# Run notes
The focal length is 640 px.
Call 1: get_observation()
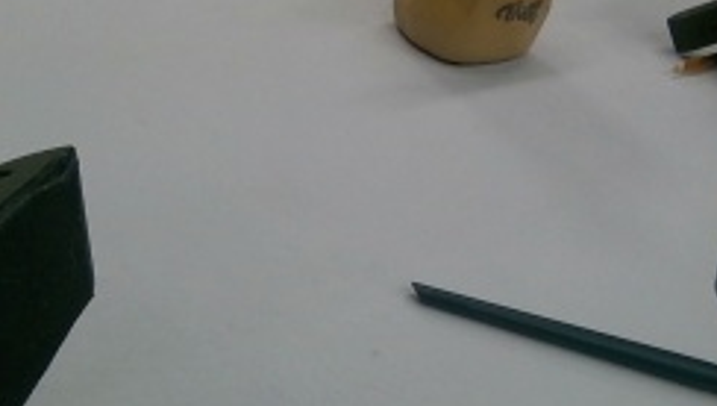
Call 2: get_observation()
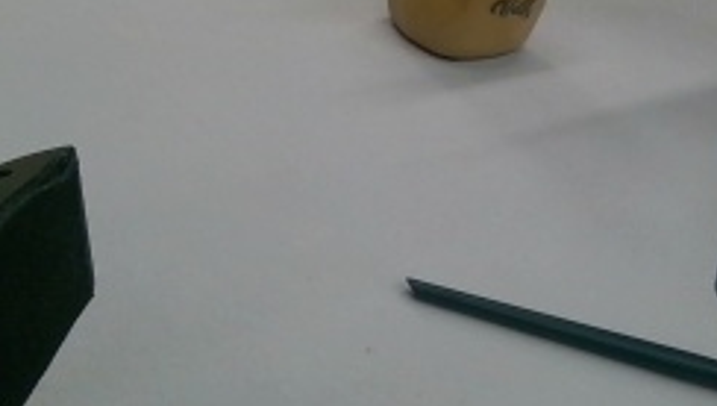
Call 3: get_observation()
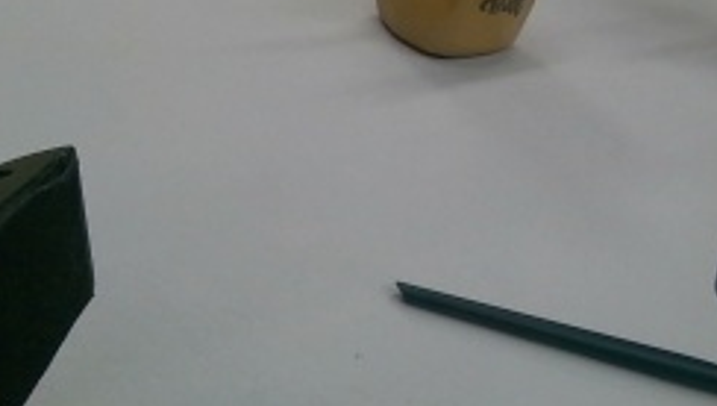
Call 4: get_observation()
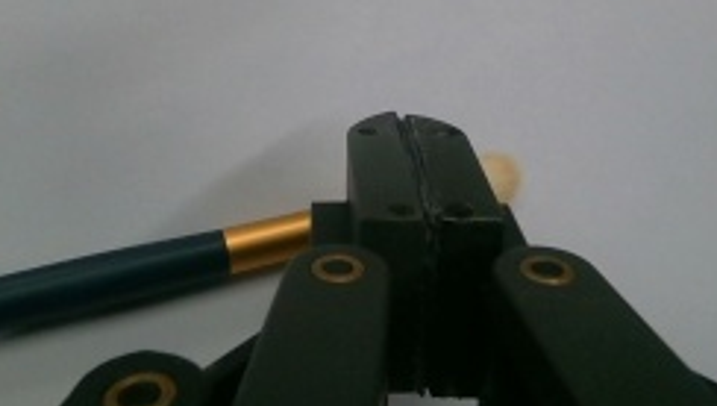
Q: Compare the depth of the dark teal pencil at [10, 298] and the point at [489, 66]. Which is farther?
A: the point at [489, 66]
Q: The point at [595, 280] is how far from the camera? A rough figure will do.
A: 0.07 m
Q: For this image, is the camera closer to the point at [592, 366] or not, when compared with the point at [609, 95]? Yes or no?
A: yes
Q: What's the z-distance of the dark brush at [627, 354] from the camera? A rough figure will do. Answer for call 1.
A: 0.20 m
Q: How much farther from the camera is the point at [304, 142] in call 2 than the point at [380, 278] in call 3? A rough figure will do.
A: 0.05 m
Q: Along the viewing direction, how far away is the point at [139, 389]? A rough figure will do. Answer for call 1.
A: 0.16 m
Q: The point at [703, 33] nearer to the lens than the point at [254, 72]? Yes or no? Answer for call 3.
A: no
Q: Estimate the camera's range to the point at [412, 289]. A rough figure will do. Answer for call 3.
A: 0.20 m
